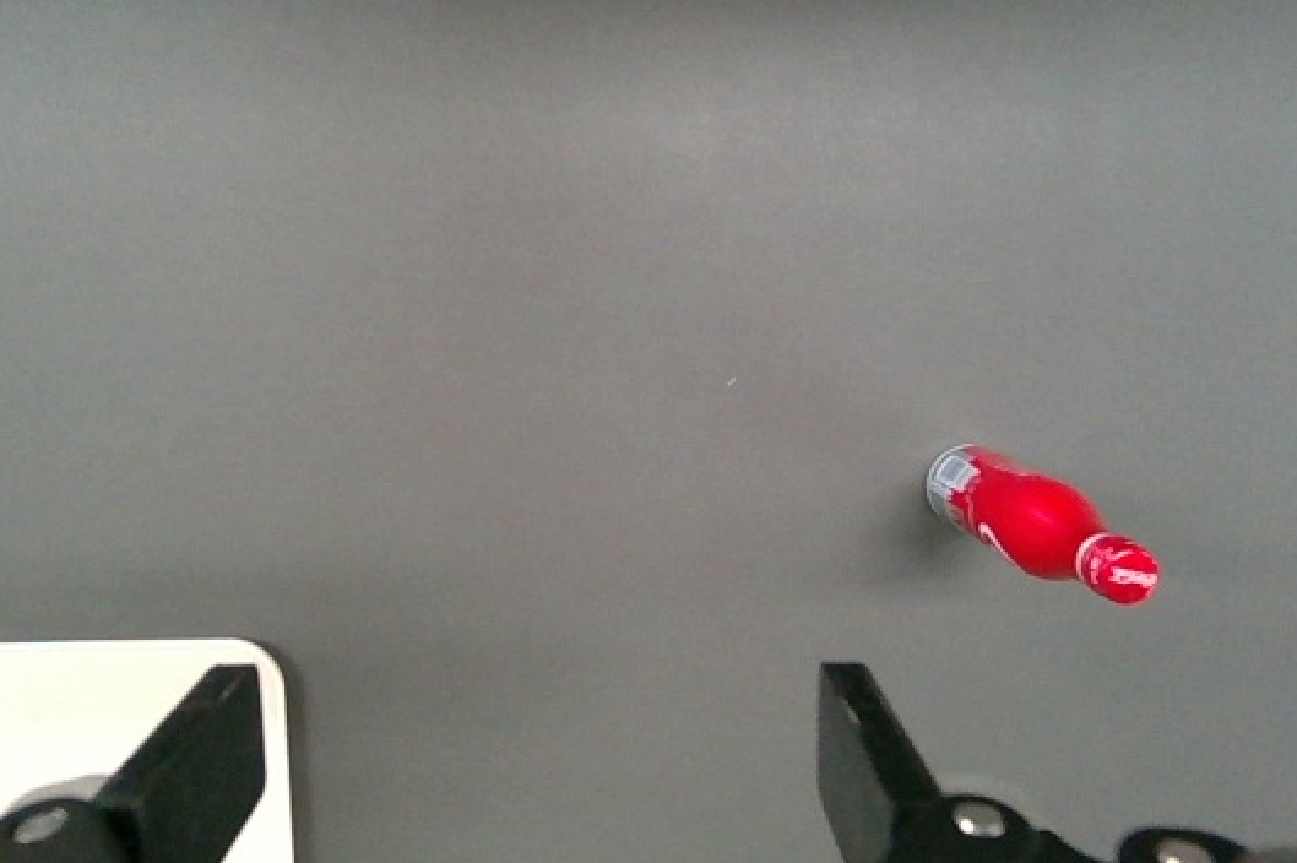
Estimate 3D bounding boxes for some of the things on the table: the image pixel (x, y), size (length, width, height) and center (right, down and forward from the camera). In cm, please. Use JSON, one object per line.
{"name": "red bottle", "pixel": [1043, 525], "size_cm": [4.4, 4.0, 18.9], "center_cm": [19.6, 4.1, 52.6]}

